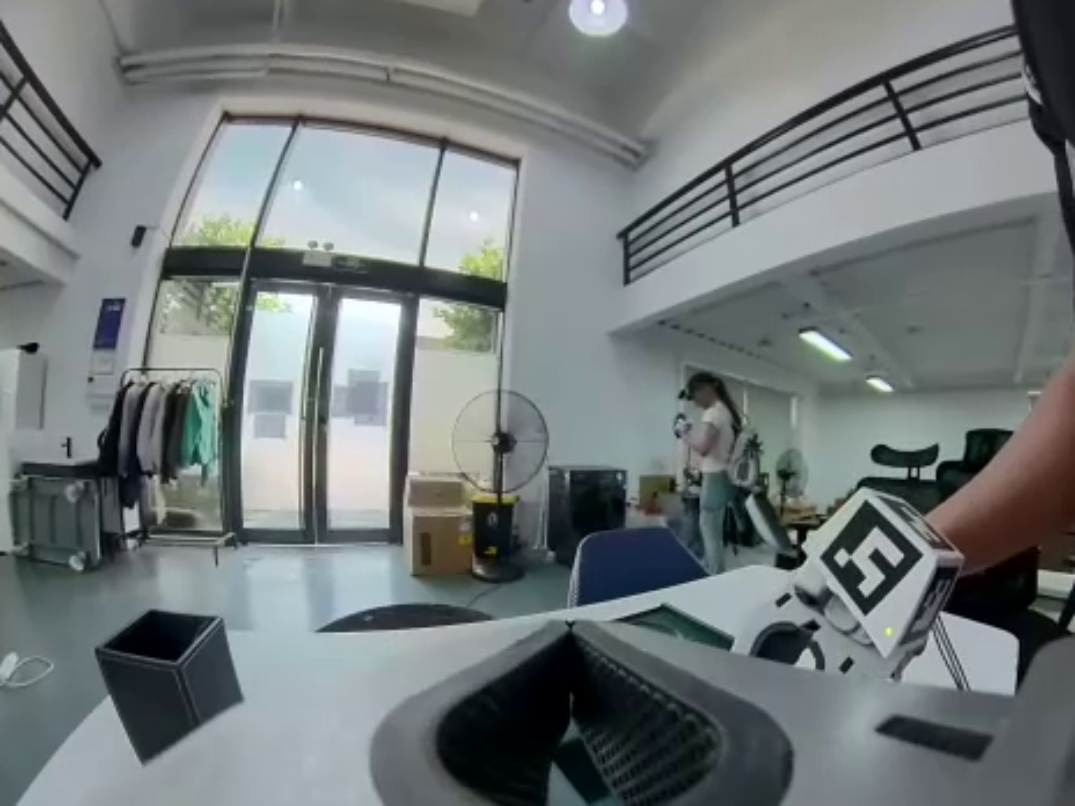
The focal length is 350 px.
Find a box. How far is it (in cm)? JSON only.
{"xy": [439, 533], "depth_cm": 265.8}
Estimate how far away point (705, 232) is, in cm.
301.7
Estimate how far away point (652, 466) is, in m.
4.493
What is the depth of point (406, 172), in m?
3.116
